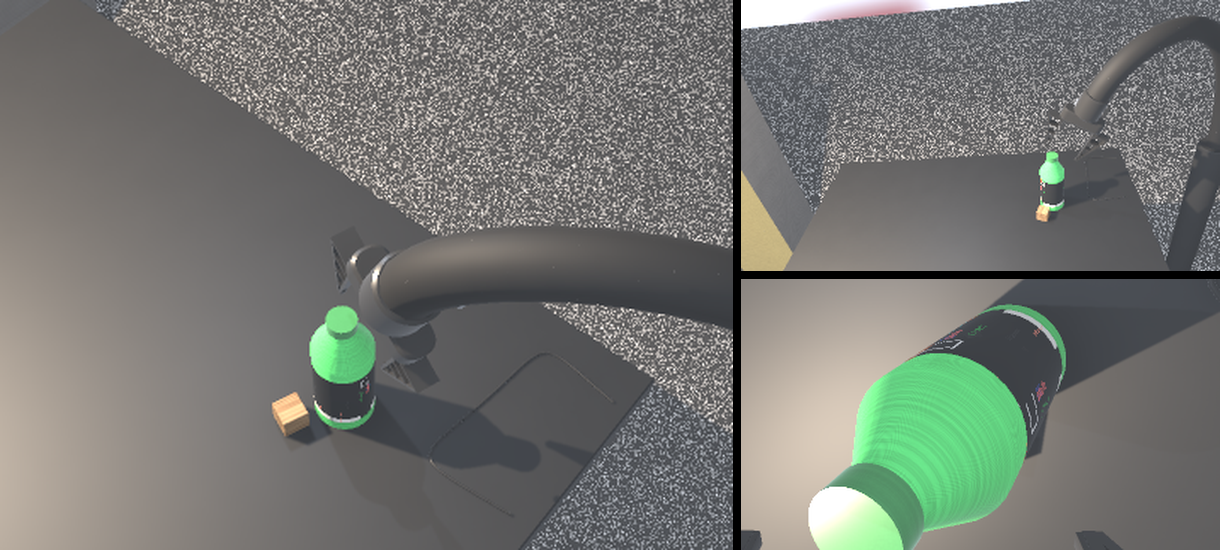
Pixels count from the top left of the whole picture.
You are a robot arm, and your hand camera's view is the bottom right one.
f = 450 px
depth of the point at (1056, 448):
28.2 cm.
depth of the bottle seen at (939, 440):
13.7 cm.
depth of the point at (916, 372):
15.1 cm.
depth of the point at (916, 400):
14.3 cm.
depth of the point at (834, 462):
34.5 cm.
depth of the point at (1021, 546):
32.0 cm.
